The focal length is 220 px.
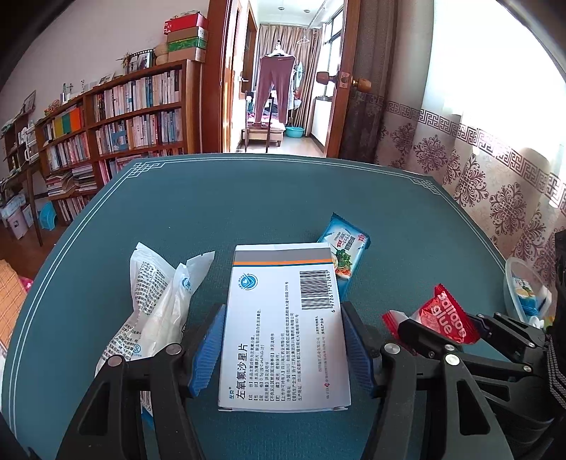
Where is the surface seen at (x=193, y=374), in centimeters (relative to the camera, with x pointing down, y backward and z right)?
(4.6, -6.5, -3.3)

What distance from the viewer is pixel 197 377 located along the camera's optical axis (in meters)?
0.067

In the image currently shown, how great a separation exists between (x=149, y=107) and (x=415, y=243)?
1.442 meters

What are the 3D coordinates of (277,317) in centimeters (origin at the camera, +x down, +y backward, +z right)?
(3.6, -11.0, -0.4)

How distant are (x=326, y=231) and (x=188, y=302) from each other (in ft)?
0.494

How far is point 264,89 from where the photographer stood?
208.0cm

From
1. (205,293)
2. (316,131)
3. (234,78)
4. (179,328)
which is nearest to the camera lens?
(179,328)

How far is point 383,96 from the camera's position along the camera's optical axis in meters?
0.688

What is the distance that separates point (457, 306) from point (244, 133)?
339.3 cm

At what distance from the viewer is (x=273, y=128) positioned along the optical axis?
9.341ft

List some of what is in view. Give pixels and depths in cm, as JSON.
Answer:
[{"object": "teal table mat", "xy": [283, 197], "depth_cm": 30.6}]

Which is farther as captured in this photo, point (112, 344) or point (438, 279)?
point (438, 279)

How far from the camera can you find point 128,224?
23.7cm

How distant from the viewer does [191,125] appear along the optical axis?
1055mm

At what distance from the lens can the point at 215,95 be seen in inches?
41.52

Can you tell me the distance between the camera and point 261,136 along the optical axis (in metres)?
2.956

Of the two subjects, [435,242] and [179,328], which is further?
[435,242]

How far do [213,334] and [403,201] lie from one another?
0.383 m
